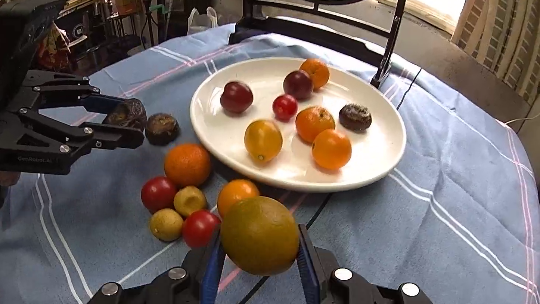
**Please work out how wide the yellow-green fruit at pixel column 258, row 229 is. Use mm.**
About 36 mm, judging by the image.

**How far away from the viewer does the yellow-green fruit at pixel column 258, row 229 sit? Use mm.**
About 97 mm from the camera.

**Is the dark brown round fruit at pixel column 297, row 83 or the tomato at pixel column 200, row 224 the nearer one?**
The tomato is nearer.

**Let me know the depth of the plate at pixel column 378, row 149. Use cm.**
The depth is 23.7 cm.

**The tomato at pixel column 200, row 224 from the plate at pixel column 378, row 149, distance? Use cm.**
I'd say 20.4 cm.

